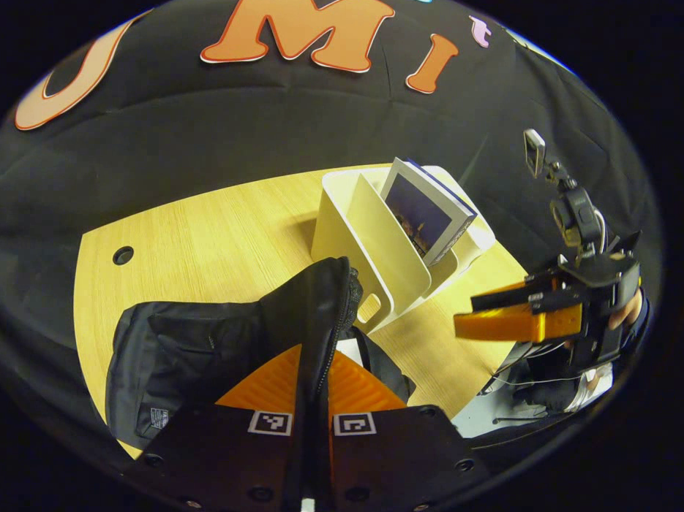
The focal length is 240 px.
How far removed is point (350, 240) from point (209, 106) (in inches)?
15.49

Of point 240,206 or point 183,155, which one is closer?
point 183,155

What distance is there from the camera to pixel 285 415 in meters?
0.06

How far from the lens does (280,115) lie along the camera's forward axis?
1.352 ft

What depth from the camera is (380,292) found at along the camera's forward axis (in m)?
0.29

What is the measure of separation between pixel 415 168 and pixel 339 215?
152 millimetres

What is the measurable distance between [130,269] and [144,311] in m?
0.17

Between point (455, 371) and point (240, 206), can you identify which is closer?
point (455, 371)

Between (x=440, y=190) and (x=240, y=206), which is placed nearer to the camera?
(x=440, y=190)

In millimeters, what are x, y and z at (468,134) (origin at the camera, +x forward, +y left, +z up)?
(772, -569, 588)

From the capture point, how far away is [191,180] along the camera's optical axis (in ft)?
1.44

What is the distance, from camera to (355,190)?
407 millimetres

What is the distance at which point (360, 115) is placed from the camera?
0.51 meters

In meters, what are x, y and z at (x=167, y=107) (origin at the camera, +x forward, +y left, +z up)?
(0.250, 0.300, 0.316)

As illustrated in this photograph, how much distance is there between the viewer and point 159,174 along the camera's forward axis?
36.7 centimetres

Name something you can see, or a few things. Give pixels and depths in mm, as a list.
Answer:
- schoolbag (186, 358): 233 mm

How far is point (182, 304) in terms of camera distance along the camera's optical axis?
292 mm

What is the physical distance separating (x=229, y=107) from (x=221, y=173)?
0.20 metres
